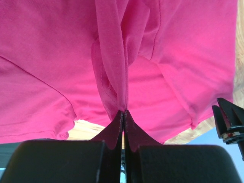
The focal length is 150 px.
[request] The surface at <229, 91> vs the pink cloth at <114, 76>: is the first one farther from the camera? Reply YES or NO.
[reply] YES
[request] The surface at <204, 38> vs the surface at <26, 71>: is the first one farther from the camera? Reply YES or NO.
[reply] YES
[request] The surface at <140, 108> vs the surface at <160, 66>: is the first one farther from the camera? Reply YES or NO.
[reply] YES
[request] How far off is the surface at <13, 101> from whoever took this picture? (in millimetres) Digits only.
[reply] 198
